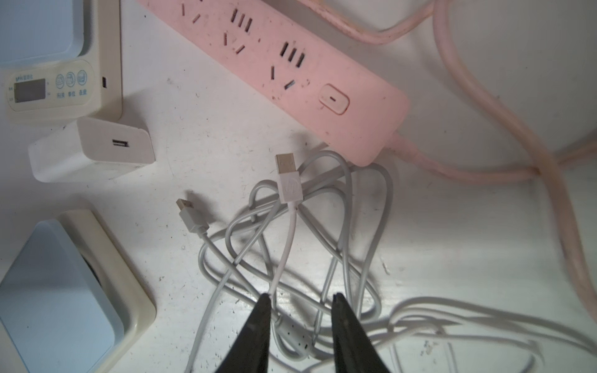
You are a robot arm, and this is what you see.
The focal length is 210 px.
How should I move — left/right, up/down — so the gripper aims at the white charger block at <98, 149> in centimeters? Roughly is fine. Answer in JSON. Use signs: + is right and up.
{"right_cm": -15, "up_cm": 4}

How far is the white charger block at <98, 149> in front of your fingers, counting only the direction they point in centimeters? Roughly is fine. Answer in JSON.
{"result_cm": 8}

